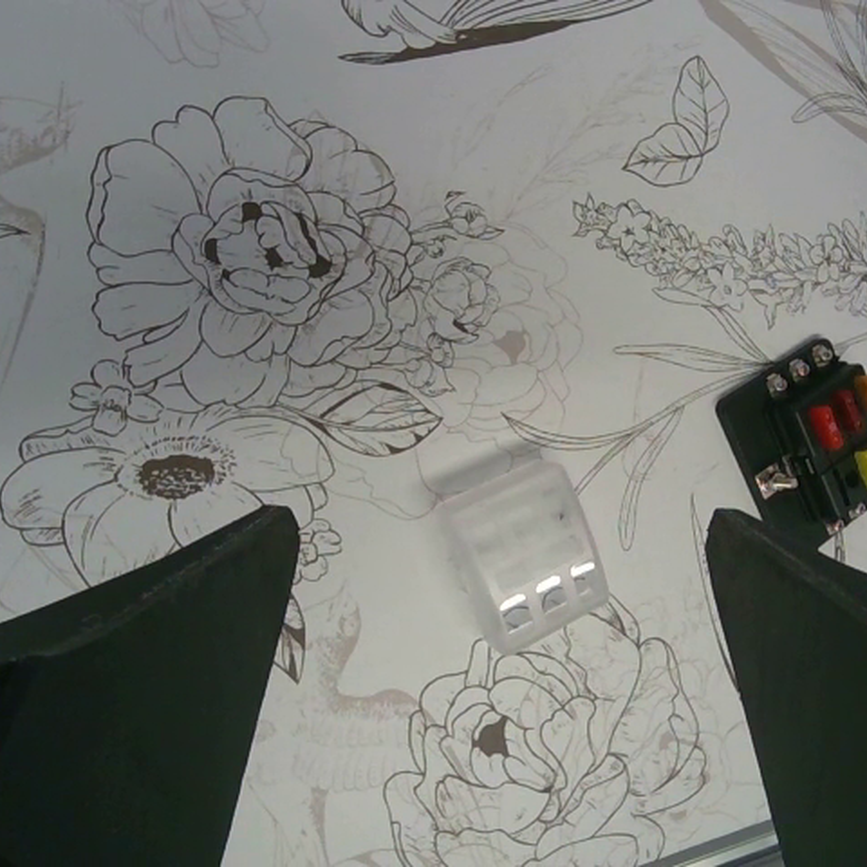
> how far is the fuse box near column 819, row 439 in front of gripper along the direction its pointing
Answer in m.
0.111
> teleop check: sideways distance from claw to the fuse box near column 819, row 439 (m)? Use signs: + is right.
0.140
